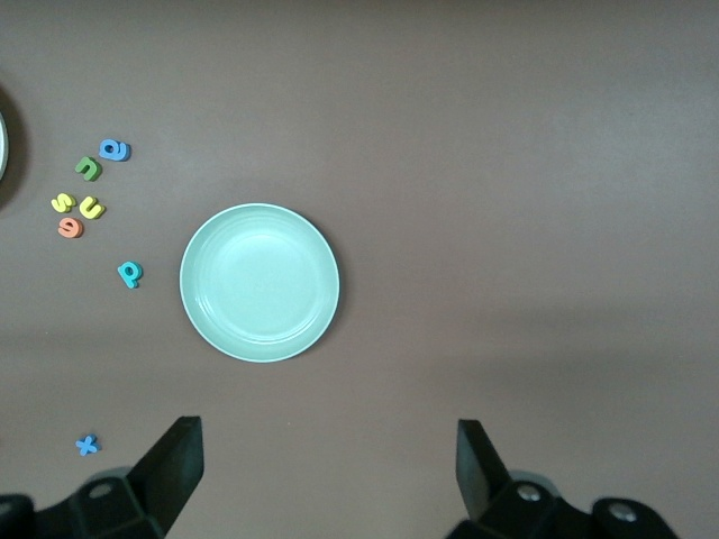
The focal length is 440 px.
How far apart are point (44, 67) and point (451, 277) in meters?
0.569

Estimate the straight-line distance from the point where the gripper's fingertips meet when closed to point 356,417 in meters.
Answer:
0.430

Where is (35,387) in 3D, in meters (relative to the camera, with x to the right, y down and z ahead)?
(-0.442, 0.158, 0.582)

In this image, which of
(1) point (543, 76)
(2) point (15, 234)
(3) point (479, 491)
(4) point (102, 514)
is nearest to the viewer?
(4) point (102, 514)

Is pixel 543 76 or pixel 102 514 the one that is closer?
pixel 102 514

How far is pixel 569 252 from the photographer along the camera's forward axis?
1.775 ft

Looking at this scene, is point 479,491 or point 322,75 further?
point 322,75

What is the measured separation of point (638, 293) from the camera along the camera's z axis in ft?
1.785

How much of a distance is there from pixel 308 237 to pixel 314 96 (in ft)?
0.568

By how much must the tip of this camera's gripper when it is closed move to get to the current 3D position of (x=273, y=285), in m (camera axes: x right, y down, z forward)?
(-0.101, -0.041, 0.387)

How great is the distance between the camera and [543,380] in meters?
0.560

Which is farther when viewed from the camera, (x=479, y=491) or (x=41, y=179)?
(x=41, y=179)

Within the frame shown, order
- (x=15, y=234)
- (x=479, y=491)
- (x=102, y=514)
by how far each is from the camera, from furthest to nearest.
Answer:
(x=15, y=234), (x=479, y=491), (x=102, y=514)

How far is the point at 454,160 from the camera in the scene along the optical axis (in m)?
0.533

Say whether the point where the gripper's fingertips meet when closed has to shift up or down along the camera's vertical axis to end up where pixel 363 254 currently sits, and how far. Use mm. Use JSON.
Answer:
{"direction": "up", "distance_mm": 81}

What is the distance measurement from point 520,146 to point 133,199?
489 millimetres

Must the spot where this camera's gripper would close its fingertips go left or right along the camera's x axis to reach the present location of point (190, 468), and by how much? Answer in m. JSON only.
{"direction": "left", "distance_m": 0.045}

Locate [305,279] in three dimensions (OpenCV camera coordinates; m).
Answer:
(-0.072, 0.010, 0.547)

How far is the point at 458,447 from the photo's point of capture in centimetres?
14.5

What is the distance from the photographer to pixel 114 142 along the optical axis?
1.753ft

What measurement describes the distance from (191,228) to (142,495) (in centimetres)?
48.2

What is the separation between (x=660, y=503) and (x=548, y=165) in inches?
18.57

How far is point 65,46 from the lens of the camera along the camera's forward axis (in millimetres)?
530

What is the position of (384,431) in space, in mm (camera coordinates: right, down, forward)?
(30, 212, 574)

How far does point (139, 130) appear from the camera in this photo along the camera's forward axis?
21.26 inches

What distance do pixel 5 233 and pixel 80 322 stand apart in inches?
5.88

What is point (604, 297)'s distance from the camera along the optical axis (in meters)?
0.546
